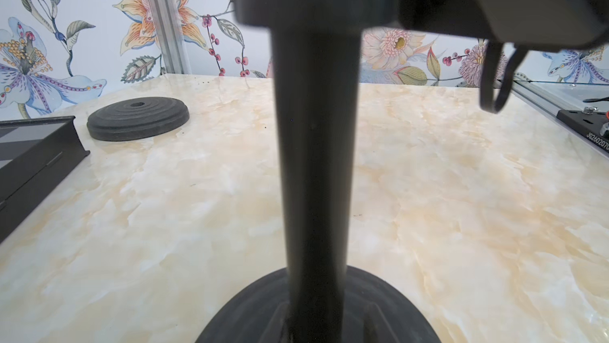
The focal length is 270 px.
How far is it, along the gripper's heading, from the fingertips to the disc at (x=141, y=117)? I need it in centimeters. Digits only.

25.3

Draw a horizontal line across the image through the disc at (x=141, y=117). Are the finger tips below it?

yes

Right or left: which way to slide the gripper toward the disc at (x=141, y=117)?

left

